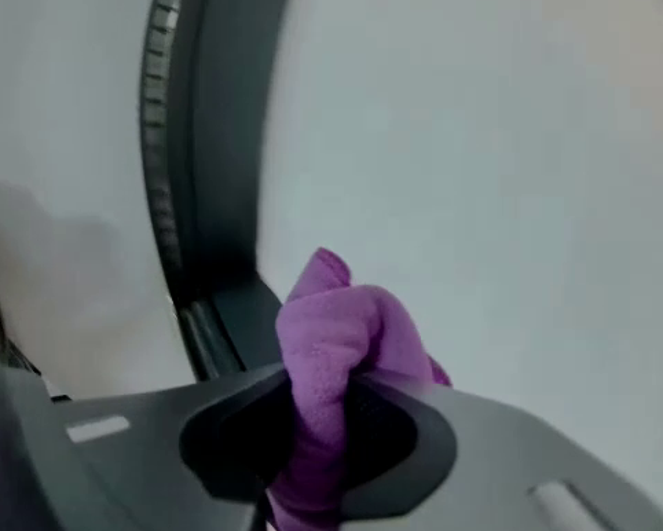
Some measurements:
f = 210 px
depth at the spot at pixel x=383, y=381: 0.08 m
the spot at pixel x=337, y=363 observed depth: 0.09 m
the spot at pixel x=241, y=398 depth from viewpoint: 0.06 m
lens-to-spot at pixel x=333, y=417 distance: 0.08 m
